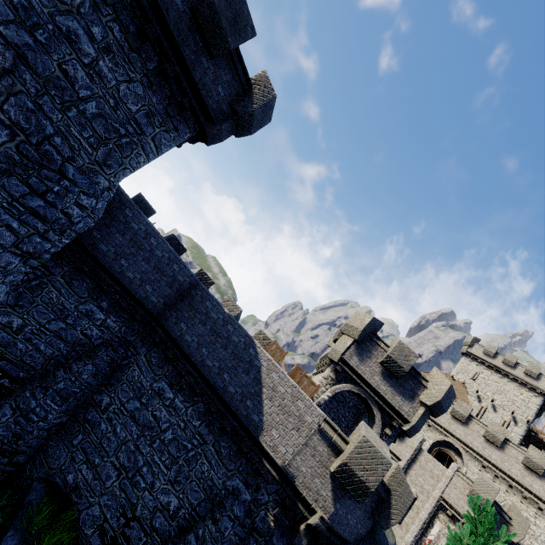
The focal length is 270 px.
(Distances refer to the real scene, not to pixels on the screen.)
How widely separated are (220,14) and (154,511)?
684 inches

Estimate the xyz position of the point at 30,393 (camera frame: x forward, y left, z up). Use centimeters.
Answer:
(1065, 947, -474)

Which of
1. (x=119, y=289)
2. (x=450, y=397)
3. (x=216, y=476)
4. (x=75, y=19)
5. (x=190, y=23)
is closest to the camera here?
(x=75, y=19)

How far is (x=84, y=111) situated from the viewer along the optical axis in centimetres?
818

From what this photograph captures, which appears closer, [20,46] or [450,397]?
[20,46]

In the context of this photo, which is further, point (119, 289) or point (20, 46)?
point (119, 289)

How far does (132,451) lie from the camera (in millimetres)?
11055

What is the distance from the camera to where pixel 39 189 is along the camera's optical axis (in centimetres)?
796

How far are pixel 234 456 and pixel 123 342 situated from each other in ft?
23.0

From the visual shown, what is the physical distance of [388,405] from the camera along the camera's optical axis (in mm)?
15125

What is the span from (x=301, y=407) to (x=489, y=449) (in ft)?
87.0

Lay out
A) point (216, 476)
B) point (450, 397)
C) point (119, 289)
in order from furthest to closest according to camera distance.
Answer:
point (450, 397)
point (119, 289)
point (216, 476)

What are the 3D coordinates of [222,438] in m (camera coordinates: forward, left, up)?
(11.23, 2.05, -6.86)

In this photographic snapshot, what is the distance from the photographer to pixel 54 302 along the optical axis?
11.1 meters

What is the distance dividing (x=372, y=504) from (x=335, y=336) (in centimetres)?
969

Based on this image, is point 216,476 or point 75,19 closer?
point 75,19

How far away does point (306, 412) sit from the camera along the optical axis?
1118 centimetres

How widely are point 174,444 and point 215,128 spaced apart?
12586 mm

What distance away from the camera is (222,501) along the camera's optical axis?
34.0 ft

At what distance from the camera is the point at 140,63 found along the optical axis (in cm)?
856

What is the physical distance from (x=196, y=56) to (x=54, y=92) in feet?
14.3

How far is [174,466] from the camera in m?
10.9

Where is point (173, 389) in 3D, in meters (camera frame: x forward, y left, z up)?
(11.98, 4.36, -5.15)
